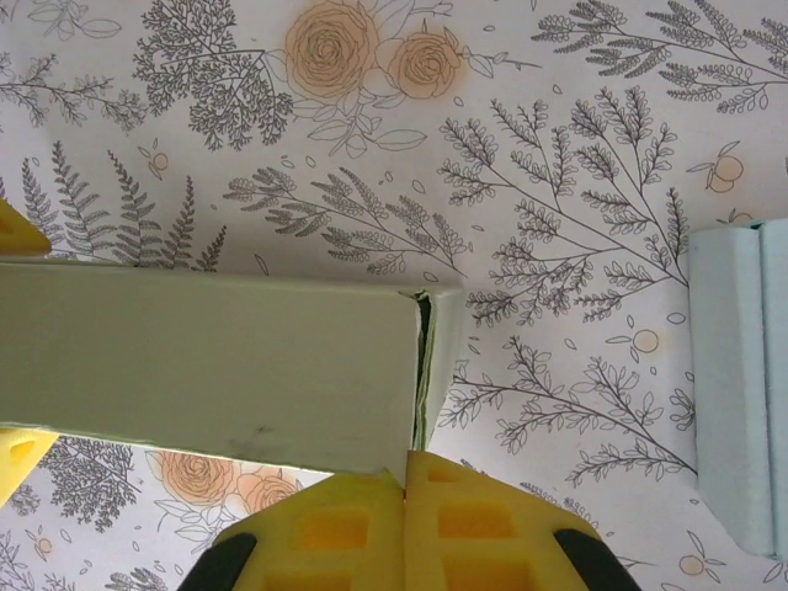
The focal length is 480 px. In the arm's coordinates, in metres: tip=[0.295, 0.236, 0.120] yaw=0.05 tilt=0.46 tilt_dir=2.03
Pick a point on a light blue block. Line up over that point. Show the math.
Light blue block: pixel (739, 382)
Where the gripper would land: (450, 376)
Error right in the image ≈ 0.090 m
Error up in the image ≈ 0.006 m
Image right, in the arm's axes = (cos(yaw), sin(yaw)) = (cos(0.05), sin(0.05)) = (0.999, 0.050)
Image up, in the arm's axes = (-sin(yaw), cos(yaw)) = (-0.050, 0.999)
Move = error right × image right + error up × image up = 0.090 × (0.999, 0.050) + 0.006 × (-0.050, 0.999) = (0.090, 0.010) m
Target = tip + move = (0.295, 0.236) + (0.090, 0.010) = (0.385, 0.246) m
Distance to move = √(0.090² + 0.010²) = 0.091 m
Lined up already (within 0.02 m)? 0.091 ≥ 0.02, so no
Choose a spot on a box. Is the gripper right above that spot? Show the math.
Box: pixel (209, 363)
Where the gripper would land: (450, 376)
Error right in the image ≈ -0.035 m
Error up in the image ≈ 0.024 m
Image right, in the arm's axes = (cos(yaw), sin(yaw)) = (cos(0.05), sin(0.05)) = (0.999, 0.050)
Image up, in the arm's axes = (-sin(yaw), cos(yaw)) = (-0.050, 0.999)
Move = error right × image right + error up × image up = -0.035 × (0.999, 0.050) + 0.024 × (-0.050, 0.999) = (-0.036, 0.022) m
Target = tip + move = (0.295, 0.236) + (-0.036, 0.022) = (0.259, 0.258) m
Distance to move = √((-0.036)² + 0.022²) = 0.042 m
Lined up (within 0.02 m)? 0.042 ≥ 0.02, so no
